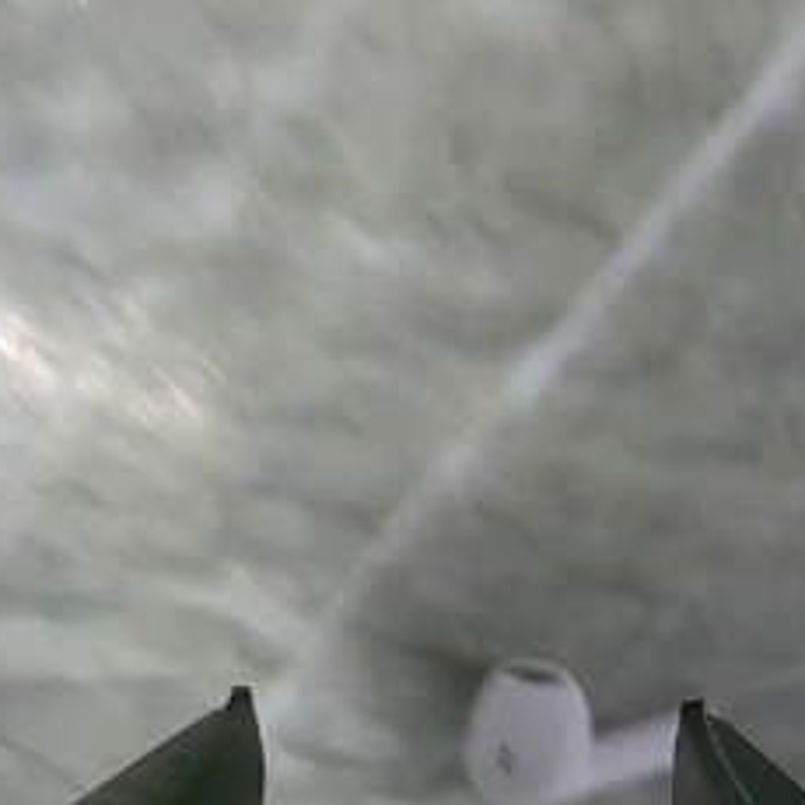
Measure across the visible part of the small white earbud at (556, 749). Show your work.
Real size ≈ 2.3 cm
Edges: (474, 714), (635, 782)
Size in the image = sqrt((635 - 474)^2 + (782 - 714)^2) = 175 px
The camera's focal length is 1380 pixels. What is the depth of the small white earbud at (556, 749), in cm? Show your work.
Distance = focal length * real size / size in the image = 1380 * 2.3 / 175 = 18.1 cm
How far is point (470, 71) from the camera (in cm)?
14.9
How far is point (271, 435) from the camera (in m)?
0.165
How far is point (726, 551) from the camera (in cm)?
16.9
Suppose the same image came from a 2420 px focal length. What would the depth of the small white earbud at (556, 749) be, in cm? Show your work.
Distance = focal length * real size / size in the image = 2420 * 2.3 / 175 = 31.8 cm
